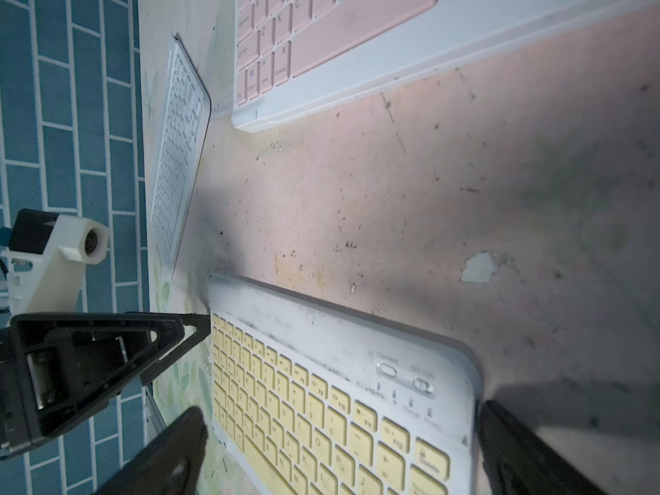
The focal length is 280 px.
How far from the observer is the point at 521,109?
3.39 inches

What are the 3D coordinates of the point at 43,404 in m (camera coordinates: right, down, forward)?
(-0.156, 0.079, 0.151)

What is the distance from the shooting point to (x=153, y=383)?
0.527 m

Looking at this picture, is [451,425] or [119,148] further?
[119,148]

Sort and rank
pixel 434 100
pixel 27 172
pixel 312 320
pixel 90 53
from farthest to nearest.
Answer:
pixel 90 53 > pixel 27 172 > pixel 312 320 > pixel 434 100

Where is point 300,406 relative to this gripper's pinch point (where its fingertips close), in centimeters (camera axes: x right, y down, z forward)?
(-1.9, 3.2, 6.4)

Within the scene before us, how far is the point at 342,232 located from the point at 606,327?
101 millimetres

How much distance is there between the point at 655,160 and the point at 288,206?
0.503 ft

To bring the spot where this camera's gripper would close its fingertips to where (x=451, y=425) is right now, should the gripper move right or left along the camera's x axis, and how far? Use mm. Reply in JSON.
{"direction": "right", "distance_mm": 40}

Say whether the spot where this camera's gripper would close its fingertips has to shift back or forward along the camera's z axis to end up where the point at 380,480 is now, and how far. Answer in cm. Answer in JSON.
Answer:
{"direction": "forward", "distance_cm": 2.1}

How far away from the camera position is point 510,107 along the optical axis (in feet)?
0.289

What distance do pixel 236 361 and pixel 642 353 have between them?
223 millimetres

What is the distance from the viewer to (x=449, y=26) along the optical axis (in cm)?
9.6

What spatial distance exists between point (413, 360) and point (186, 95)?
347 mm

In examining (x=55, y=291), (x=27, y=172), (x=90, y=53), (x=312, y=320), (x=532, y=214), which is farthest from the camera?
(x=90, y=53)

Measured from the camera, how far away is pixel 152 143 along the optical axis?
442 mm

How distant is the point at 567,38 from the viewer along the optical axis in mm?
78

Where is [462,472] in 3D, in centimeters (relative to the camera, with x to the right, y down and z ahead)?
(4.5, 7.1, 9.1)

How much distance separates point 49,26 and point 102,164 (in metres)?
0.193

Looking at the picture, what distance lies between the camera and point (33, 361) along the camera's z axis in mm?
150

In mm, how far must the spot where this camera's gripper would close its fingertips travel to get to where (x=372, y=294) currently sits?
52

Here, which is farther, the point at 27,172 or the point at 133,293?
the point at 133,293

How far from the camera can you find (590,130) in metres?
0.074

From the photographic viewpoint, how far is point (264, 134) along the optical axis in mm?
197

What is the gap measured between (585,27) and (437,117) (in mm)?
42

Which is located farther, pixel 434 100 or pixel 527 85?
pixel 434 100

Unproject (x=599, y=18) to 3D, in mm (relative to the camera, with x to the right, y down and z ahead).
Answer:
(70, -56, 73)
